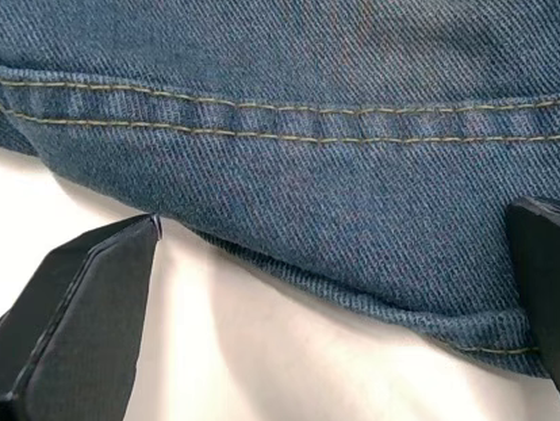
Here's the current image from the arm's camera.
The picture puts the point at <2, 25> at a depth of 10 centimetres.
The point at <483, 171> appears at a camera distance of 9 centimetres.
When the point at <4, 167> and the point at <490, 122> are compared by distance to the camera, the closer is the point at <490, 122>.
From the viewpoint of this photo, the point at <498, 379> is 10 centimetres away.
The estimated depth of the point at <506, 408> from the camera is 10 centimetres.
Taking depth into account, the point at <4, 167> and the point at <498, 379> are 12 centimetres apart.
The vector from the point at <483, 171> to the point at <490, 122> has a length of 1 centimetre.
